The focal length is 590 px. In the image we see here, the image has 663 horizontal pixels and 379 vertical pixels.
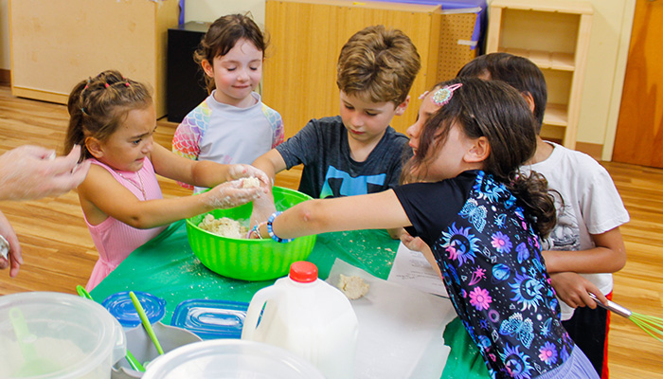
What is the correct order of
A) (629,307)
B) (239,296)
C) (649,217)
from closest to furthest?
(239,296) → (629,307) → (649,217)

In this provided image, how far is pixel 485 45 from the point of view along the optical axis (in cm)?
372

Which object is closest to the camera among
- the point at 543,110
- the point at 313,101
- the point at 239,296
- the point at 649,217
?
the point at 239,296

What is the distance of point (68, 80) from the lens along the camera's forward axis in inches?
171

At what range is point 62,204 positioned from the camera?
2895 mm

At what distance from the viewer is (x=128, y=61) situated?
409 centimetres

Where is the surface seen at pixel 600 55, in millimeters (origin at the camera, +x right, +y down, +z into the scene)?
(1694, -842, 3721)

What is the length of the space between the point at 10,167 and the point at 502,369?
80 centimetres

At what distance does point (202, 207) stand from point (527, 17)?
3.12m

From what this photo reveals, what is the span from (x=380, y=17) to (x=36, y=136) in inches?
88.1

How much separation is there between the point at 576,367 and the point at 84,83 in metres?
1.15

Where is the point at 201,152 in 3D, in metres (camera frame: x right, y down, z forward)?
(-0.41, -0.12, 1.84)

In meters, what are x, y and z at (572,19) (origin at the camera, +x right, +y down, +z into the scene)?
(1.49, -1.05, 3.67)

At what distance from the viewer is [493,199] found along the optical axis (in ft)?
3.22

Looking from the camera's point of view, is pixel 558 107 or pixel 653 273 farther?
pixel 558 107

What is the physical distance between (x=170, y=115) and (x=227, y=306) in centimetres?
341

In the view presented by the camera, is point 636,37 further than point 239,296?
Yes

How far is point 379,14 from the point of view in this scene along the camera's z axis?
3.45 meters

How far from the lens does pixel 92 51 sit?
4.20m

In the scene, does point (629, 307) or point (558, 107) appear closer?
point (629, 307)

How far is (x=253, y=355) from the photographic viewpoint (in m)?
0.65

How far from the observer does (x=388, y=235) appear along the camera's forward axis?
141 centimetres

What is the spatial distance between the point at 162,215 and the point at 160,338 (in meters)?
0.50
